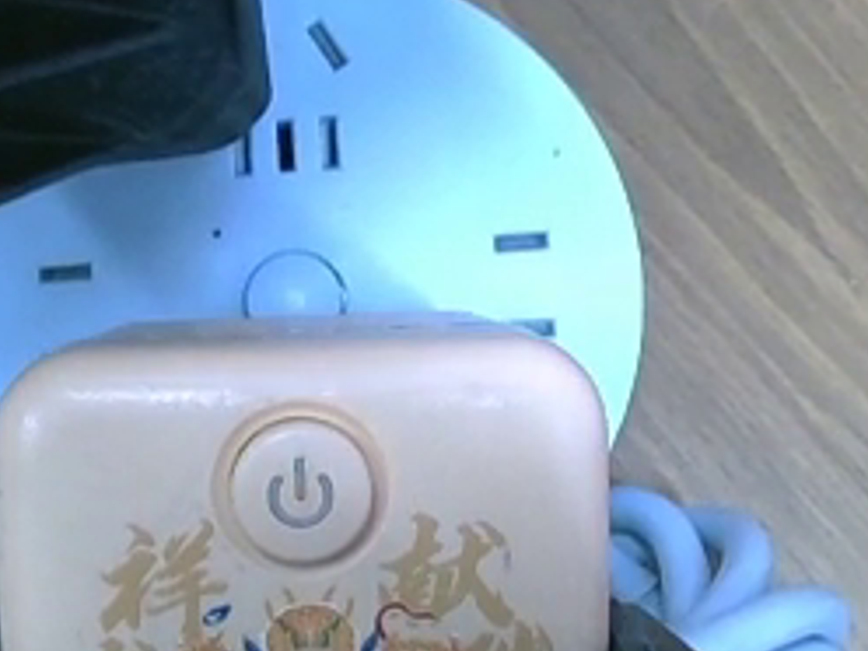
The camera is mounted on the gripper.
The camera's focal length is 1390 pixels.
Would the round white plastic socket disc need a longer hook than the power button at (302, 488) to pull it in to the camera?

Yes

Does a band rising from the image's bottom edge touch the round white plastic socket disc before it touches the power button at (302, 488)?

No

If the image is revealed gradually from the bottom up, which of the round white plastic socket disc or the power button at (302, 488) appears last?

The round white plastic socket disc

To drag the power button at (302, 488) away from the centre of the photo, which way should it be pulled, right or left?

Left

